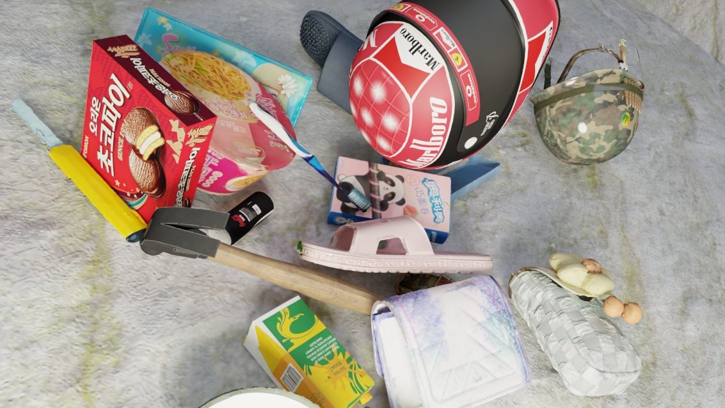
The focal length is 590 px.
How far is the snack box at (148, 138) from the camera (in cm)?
59.5
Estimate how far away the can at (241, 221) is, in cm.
65.7
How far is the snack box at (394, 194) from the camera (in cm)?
75.3
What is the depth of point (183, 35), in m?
0.766
